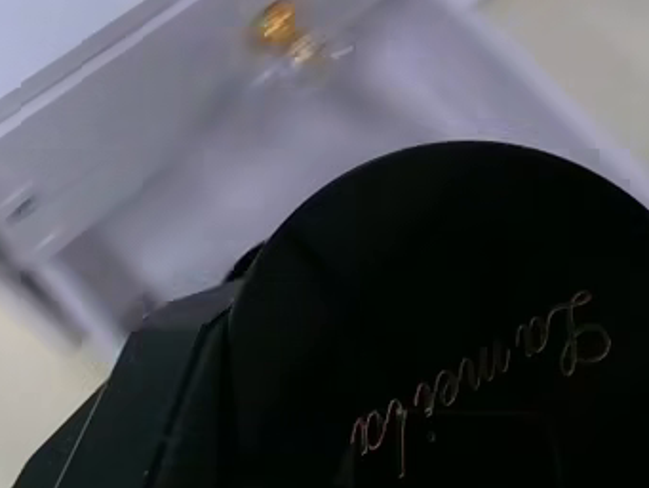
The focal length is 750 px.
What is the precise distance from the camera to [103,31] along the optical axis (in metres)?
0.144

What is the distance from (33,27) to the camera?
5.66 inches

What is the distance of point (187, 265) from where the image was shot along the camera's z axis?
228 mm

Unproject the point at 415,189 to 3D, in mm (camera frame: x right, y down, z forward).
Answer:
(9, -5, 74)

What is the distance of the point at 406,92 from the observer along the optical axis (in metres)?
0.257

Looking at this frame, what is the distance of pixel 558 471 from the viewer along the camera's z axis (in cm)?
7.3

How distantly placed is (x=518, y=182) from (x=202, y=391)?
0.036 metres

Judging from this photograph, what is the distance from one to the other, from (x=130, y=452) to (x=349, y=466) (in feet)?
0.075

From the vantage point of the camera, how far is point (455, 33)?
234 mm

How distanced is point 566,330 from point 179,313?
3.9 centimetres

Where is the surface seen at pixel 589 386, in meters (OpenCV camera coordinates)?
(0.026, 0.014, 0.073)

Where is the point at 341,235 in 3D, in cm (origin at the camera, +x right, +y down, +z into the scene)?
(0.2, -0.1, 7.5)

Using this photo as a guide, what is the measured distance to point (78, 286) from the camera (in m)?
0.194

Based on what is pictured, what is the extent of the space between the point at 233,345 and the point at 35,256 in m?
0.113

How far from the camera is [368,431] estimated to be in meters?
0.075

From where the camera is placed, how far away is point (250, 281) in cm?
7.5
